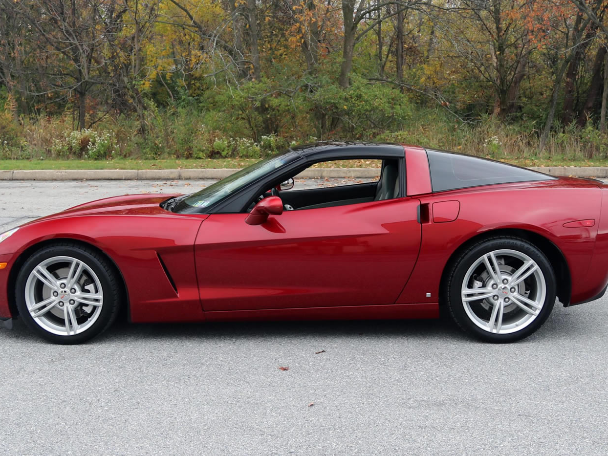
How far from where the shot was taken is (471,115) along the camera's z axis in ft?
84.0

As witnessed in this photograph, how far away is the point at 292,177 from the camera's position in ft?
14.4

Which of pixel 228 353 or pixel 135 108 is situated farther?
pixel 135 108

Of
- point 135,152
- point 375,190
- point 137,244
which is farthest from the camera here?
point 135,152

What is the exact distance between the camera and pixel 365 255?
4.10 metres

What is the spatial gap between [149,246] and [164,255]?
4.5 inches

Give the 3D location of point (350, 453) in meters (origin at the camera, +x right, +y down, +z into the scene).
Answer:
(0.20, 1.00, 2.87)

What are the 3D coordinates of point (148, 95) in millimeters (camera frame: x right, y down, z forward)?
(-6867, -5883, 28588)

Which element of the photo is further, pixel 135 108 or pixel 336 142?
pixel 135 108

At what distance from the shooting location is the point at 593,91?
80.2 feet

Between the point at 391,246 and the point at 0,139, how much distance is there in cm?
1692

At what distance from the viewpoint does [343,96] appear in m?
18.7

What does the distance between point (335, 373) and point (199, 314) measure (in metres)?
0.98

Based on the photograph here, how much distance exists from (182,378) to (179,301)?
0.59 m

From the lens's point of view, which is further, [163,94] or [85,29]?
[163,94]

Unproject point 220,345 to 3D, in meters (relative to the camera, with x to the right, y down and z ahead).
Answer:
(-0.55, 0.77, 4.25)

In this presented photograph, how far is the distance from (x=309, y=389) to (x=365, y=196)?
2.04 metres

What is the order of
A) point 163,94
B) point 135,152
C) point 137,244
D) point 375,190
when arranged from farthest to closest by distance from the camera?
point 163,94 > point 135,152 > point 375,190 > point 137,244

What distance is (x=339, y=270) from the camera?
4.12 metres

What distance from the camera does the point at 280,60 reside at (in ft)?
70.5

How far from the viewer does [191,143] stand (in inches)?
693

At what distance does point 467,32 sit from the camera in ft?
81.1

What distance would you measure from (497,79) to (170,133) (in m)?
14.0
